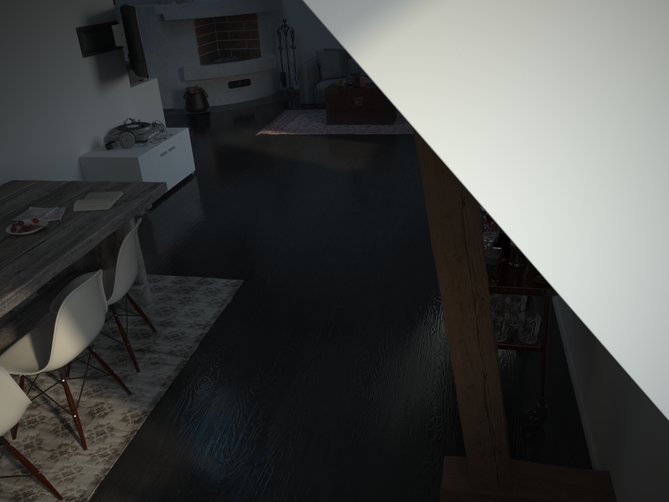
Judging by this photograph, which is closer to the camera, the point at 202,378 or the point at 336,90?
the point at 202,378

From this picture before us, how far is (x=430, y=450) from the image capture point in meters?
2.55

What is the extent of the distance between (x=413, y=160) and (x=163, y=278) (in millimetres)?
3263

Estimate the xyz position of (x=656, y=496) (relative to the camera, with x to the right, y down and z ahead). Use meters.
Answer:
(0.94, 0.72, 1.69)

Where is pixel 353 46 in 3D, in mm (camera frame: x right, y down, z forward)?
(26, -274, 777)

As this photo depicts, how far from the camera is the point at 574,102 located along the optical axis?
750mm

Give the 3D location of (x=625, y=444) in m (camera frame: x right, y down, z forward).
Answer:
(1.01, 0.67, 2.01)

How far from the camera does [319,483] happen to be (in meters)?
2.42

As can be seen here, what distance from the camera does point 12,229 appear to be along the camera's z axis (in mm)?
2994

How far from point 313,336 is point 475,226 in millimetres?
1863

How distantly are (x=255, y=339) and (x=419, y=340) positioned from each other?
0.96 m

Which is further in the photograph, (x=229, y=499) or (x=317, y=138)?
(x=317, y=138)

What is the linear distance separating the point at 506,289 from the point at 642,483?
83 centimetres

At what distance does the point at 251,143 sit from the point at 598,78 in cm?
689

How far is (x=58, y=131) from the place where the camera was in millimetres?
5072

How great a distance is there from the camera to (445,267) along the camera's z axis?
1.79m

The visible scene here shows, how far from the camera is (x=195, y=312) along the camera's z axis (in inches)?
146

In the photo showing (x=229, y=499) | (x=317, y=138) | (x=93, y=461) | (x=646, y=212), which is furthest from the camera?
(x=317, y=138)

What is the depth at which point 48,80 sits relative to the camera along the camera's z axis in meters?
4.92

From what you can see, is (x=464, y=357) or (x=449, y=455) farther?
(x=449, y=455)

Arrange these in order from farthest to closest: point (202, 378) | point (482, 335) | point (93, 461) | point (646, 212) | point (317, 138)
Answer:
point (317, 138), point (202, 378), point (93, 461), point (482, 335), point (646, 212)

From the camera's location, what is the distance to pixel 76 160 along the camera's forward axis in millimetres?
5328

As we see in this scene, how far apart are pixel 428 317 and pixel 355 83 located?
5076 millimetres
